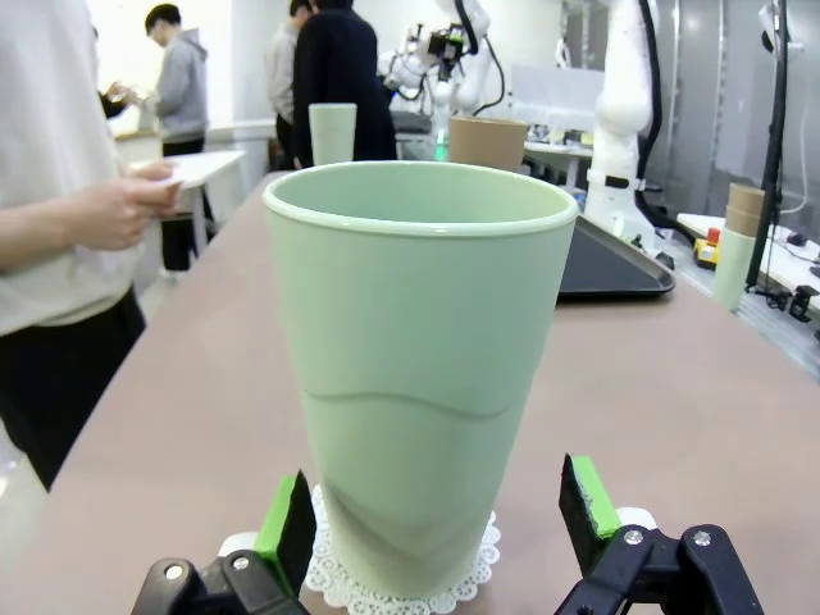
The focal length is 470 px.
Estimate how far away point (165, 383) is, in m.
0.298
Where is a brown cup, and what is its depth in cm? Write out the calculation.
Pixel: (491, 144)
Edge pixels: (449, 138), (523, 147)
Span in pixels = sqrt((523 - 449)**2 + (147 - 138)**2) = 75 px
Physical span ~ 7.7 cm
Depth = focal length * physical span / span in pixels = 470 * 7.7 / 75 = 48.3 cm
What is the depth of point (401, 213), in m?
0.163
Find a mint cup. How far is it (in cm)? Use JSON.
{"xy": [419, 269], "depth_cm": 9.1}
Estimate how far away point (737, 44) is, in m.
2.298
